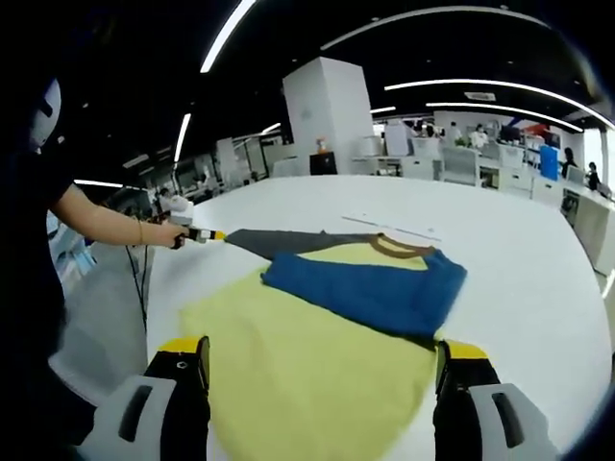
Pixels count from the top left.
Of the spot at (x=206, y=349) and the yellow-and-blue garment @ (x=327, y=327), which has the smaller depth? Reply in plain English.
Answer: Weighing the spot at (x=206, y=349) against the yellow-and-blue garment @ (x=327, y=327) for camera distance, the nearer is the spot at (x=206, y=349).
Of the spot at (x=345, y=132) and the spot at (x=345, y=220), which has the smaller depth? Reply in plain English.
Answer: Weighing the spot at (x=345, y=132) against the spot at (x=345, y=220) for camera distance, the nearer is the spot at (x=345, y=220).
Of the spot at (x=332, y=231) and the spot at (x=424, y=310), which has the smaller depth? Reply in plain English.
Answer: Weighing the spot at (x=332, y=231) against the spot at (x=424, y=310) for camera distance, the nearer is the spot at (x=424, y=310).
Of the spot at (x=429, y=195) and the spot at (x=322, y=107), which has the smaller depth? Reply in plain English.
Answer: Weighing the spot at (x=429, y=195) against the spot at (x=322, y=107) for camera distance, the nearer is the spot at (x=429, y=195).
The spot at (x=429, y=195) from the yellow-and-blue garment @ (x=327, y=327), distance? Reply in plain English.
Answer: A string stretched from the spot at (x=429, y=195) to the yellow-and-blue garment @ (x=327, y=327) would measure 25.3 inches.
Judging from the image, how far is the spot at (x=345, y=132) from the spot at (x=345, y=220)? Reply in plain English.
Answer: The spot at (x=345, y=220) lies at a distance from the spot at (x=345, y=132) of about 109.6 inches.
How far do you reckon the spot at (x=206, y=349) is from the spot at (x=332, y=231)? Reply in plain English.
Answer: Measured in 3D, the distance from the spot at (x=206, y=349) to the spot at (x=332, y=231) is 17.1 inches.
